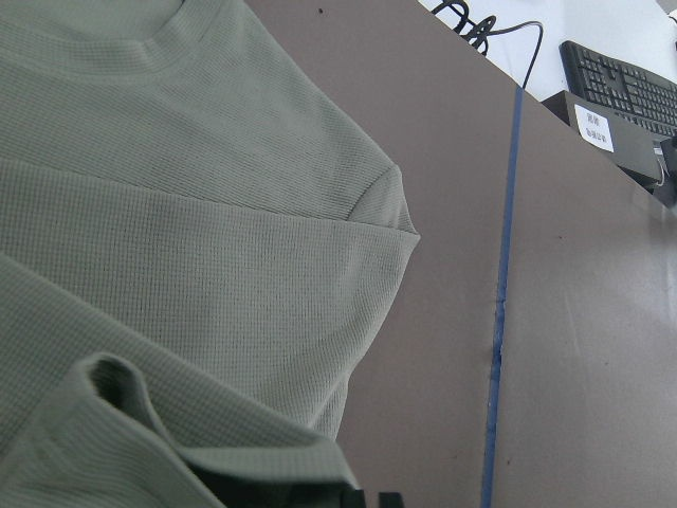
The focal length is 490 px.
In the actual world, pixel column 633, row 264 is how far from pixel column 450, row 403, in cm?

About 32.9cm apart.

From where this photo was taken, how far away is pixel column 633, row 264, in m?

About 0.537m from the camera.

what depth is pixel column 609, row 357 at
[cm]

46.8cm, roughly.

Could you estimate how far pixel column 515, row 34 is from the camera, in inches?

The depth is 27.4in.

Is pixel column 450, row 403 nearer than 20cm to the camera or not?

nope

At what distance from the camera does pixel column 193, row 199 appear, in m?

I'd say 0.262m.

